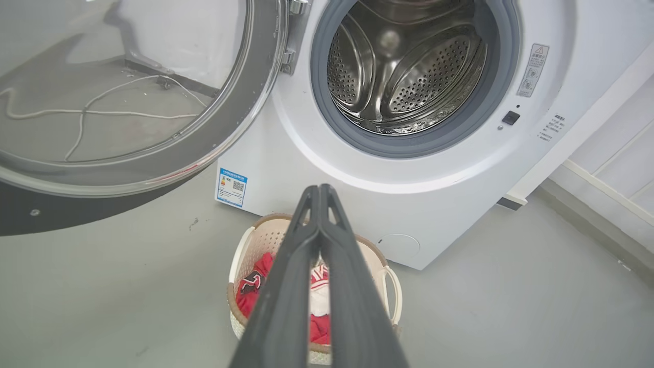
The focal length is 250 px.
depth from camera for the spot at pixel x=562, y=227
1.272 metres
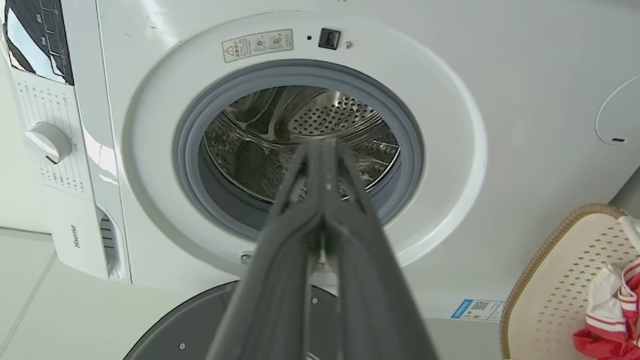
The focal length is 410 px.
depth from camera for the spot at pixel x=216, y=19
0.401 metres
